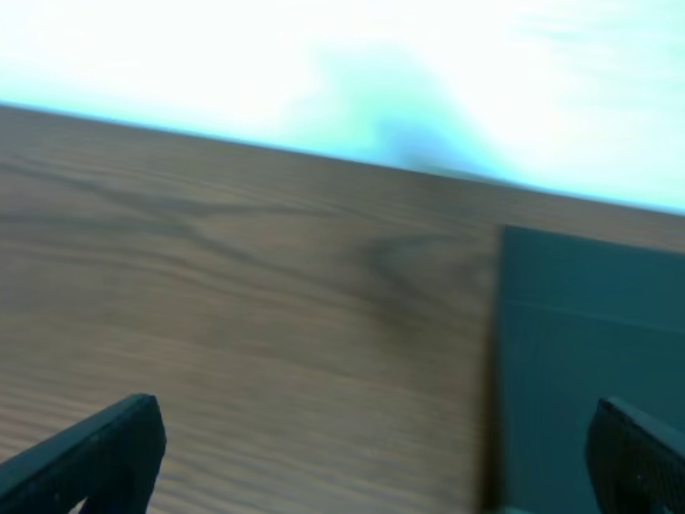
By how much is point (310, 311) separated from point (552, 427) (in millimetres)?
208

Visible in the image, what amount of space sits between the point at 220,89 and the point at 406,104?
0.183 metres

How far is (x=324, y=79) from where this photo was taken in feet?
1.391

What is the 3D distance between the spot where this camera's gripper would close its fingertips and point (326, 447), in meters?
0.282

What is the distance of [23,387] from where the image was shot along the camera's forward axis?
38.8 centimetres

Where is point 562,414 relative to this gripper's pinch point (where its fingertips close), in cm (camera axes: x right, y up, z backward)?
(14.4, -7.3, -20.8)

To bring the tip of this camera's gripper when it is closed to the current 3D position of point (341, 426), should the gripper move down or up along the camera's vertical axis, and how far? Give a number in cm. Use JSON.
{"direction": "down", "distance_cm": 9.7}

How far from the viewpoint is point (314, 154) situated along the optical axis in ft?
1.574

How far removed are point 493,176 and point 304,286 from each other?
0.226m

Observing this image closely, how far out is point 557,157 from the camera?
0.432m

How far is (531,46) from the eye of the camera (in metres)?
0.348

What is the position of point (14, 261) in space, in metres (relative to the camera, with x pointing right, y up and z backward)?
(-0.300, -0.005, -0.442)

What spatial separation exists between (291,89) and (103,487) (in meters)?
0.412

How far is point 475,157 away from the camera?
1.502 ft

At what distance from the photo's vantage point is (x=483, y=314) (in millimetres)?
393

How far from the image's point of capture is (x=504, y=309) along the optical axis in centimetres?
38.4

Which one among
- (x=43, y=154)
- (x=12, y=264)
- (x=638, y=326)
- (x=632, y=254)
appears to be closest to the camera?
(x=638, y=326)

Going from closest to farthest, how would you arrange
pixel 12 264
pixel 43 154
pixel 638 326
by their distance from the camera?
pixel 638 326
pixel 12 264
pixel 43 154

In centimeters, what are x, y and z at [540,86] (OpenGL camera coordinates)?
(16.5, 14.3, -37.6)

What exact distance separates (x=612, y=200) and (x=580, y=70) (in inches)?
6.00

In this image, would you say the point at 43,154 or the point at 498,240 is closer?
the point at 498,240

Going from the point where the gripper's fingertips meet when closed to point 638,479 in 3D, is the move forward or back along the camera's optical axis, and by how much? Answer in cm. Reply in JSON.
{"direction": "back", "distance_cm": 2.0}

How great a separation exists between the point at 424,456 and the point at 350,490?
0.060m

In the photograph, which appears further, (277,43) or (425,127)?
(425,127)

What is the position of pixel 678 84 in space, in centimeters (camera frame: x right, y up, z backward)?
(26.3, 13.4, -34.2)

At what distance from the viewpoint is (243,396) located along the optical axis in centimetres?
37.4

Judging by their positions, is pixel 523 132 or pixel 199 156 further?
pixel 199 156
